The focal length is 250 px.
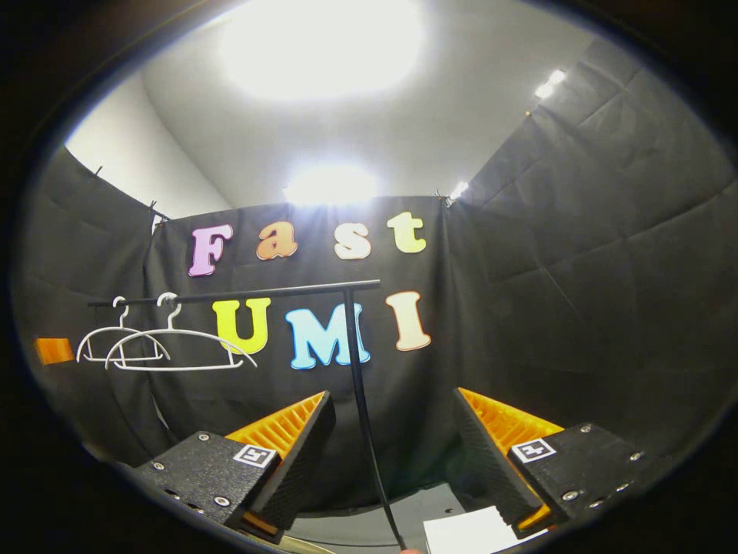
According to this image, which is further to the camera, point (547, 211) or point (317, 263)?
point (317, 263)

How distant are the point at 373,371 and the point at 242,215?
3.976 ft

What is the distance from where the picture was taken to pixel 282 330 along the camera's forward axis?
1069 millimetres

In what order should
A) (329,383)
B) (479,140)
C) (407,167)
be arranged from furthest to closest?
(407,167), (479,140), (329,383)

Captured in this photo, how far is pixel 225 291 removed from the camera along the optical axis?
113.4 cm

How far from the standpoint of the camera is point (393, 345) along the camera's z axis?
1.074 metres

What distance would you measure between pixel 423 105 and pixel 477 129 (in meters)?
0.683

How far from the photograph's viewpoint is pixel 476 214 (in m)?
1.073

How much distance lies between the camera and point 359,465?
2.730ft

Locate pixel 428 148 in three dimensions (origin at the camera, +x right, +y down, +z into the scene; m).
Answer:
(0.627, -1.628, 2.360)

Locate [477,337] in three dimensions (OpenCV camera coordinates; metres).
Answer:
(0.485, 0.308, 1.002)

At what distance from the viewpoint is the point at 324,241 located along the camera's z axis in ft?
4.184

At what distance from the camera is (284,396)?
3.097 ft

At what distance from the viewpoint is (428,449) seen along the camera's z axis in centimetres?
90.6

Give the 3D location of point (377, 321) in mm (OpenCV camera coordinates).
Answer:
(39, 230, 1114)

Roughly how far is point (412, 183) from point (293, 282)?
8.299 feet

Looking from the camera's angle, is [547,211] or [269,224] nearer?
[547,211]

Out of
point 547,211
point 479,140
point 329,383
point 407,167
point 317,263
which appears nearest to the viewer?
point 547,211

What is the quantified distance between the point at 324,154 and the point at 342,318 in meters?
2.225

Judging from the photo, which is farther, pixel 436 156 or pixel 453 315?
pixel 436 156

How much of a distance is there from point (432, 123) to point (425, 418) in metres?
2.720

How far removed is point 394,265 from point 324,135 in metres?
1.898

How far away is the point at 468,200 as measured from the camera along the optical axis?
3.755 ft
